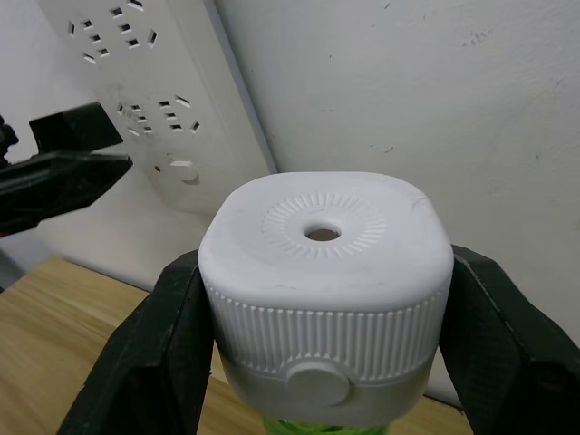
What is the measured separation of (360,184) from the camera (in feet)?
0.333

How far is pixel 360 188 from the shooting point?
9.9 centimetres

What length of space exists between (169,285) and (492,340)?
64 mm

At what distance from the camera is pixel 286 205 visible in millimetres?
95

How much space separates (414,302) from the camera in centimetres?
6.5

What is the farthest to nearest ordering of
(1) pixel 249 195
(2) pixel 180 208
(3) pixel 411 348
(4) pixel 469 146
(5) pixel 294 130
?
(2) pixel 180 208, (5) pixel 294 130, (4) pixel 469 146, (1) pixel 249 195, (3) pixel 411 348

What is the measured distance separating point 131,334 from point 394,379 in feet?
0.169

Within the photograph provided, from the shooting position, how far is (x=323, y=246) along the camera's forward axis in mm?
77

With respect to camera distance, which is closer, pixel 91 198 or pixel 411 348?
pixel 411 348

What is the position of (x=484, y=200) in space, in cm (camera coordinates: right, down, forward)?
(8.5, -0.7, 15.6)

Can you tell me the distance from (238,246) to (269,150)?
12.5 cm

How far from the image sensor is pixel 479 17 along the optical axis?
0.379ft

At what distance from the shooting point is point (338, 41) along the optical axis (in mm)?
142

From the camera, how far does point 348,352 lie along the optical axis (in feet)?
0.220

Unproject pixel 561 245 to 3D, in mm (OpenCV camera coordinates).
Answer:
(116, 12, 152)

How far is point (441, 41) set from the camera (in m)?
0.125

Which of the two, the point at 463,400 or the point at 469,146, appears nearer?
the point at 463,400

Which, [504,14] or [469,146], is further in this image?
[469,146]

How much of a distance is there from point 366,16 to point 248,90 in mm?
68

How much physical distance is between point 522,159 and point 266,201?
107 mm

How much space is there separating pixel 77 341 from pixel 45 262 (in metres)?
0.215

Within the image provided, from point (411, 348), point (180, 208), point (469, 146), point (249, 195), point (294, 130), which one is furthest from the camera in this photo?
point (180, 208)

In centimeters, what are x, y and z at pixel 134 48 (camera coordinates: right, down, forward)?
(-6.8, -7.3, 15.2)
